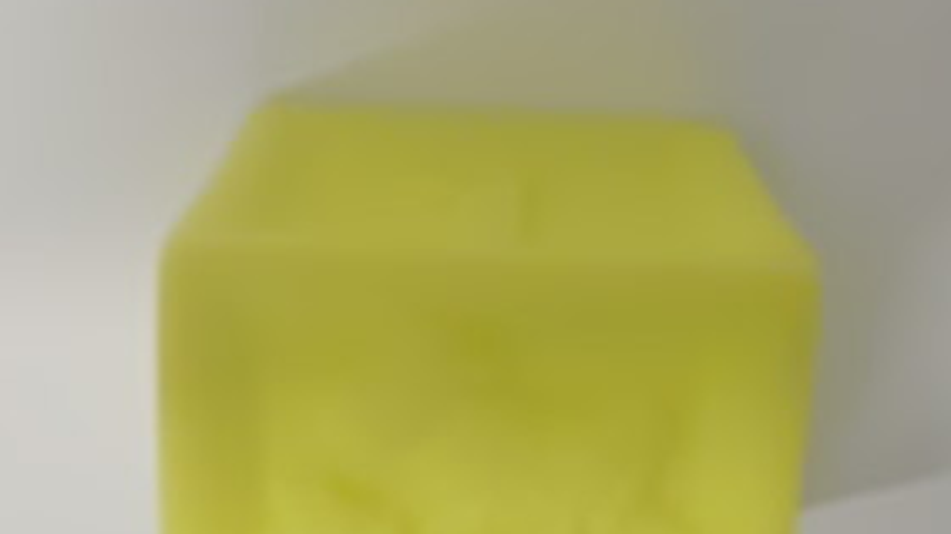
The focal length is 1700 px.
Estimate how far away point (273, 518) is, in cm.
13.9
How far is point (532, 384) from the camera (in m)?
0.140
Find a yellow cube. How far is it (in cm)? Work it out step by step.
Location: (488, 354)
Edges: (162, 460), (797, 473)
Span in pixels = √((797 − 162)² + (473 − 460)²) = 635 px
Physical span ≈ 5.3 cm
Depth = focal length × physical span / span in pixels = 1700 × 5.3 / 635 = 14.2 cm
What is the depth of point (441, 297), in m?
0.137
